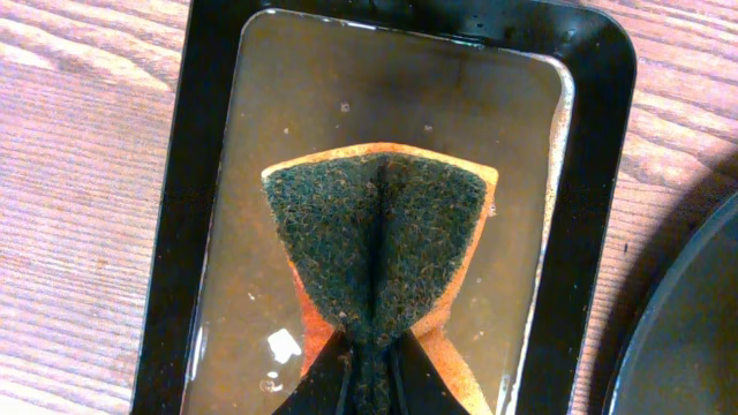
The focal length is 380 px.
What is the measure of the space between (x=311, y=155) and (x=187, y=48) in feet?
0.23

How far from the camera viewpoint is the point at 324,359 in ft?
0.23

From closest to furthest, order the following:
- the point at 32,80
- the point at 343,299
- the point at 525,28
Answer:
the point at 343,299, the point at 525,28, the point at 32,80

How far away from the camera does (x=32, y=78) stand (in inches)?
7.52

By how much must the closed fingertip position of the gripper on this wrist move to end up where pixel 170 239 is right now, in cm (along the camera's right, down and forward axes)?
(-8.6, -2.1, 6.5)

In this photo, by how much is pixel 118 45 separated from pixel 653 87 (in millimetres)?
279

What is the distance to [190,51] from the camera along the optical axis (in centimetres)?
15.2

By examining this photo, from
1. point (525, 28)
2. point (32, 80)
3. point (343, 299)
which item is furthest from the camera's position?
point (32, 80)

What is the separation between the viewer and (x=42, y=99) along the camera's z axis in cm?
19.2

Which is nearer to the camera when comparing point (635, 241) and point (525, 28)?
point (525, 28)

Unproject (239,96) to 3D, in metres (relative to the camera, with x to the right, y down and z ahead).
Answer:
(-0.067, -0.056, 0.188)

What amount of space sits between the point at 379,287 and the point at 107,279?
0.18m

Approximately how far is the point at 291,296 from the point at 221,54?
0.401 ft

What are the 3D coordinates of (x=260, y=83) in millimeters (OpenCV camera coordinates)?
(-56, -63, 188)

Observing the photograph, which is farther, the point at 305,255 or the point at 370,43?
the point at 370,43

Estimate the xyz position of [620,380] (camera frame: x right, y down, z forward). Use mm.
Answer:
(122, 84, 181)

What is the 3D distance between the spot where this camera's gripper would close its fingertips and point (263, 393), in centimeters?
13.2

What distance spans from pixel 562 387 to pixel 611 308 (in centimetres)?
6.2

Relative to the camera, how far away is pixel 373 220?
9.4cm

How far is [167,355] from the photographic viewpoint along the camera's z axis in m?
0.17

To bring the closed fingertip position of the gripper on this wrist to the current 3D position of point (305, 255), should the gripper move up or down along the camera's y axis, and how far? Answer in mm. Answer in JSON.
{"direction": "up", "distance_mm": 23}

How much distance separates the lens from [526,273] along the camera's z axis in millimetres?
194

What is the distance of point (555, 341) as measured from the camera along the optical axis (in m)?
0.17

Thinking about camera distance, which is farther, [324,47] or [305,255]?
[324,47]

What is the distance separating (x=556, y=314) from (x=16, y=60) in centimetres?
29.8

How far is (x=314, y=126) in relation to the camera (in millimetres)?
190

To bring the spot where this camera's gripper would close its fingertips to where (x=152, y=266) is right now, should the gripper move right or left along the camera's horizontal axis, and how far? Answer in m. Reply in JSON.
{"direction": "left", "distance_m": 0.089}
